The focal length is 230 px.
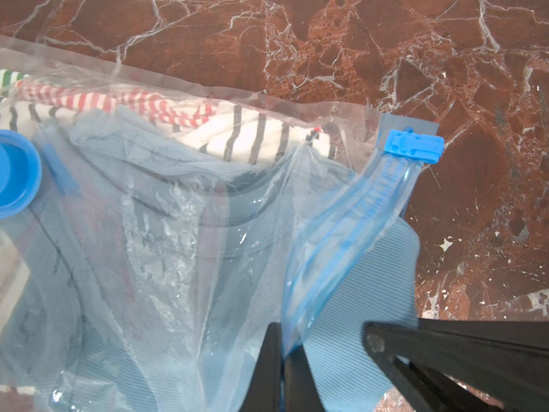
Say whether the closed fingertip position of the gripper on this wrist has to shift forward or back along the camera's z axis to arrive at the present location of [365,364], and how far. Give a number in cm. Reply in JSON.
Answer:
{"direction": "forward", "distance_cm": 3.0}

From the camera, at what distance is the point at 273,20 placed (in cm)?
24.2

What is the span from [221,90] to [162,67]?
6.3cm

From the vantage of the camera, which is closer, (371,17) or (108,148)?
(108,148)

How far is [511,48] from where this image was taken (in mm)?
243

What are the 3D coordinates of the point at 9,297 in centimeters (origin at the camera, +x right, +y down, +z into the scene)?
(-18.5, 6.0, 16.7)

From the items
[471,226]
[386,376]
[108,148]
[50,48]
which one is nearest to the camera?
[386,376]

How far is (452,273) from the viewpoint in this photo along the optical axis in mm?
203

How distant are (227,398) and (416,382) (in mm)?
120

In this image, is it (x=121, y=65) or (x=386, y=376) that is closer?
(x=386, y=376)

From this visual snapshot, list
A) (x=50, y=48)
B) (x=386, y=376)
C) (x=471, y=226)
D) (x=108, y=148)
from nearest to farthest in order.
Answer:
(x=386, y=376), (x=108, y=148), (x=471, y=226), (x=50, y=48)

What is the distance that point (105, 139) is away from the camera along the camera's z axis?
0.19 metres

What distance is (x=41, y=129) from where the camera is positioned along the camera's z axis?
190mm

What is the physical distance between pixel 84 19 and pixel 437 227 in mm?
397

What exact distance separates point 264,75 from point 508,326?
0.24 meters

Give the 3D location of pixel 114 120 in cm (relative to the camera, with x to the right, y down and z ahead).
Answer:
(-13.0, -6.5, 19.0)

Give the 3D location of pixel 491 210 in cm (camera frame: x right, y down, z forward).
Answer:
(20.7, 0.4, 21.4)

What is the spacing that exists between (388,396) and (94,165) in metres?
0.29

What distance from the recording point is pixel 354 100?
0.751ft

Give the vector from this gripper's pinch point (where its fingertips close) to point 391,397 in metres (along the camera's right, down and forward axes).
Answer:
(0.093, 0.096, 0.091)

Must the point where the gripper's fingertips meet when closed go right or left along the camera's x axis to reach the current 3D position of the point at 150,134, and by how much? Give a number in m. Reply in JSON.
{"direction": "left", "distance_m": 0.103}

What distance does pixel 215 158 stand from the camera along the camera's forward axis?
187 millimetres

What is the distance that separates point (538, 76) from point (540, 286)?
20.6cm

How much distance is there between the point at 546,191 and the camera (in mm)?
218

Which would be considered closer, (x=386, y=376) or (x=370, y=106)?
(x=386, y=376)

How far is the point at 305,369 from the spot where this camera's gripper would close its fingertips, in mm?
27

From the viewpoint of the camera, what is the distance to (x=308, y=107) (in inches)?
8.90
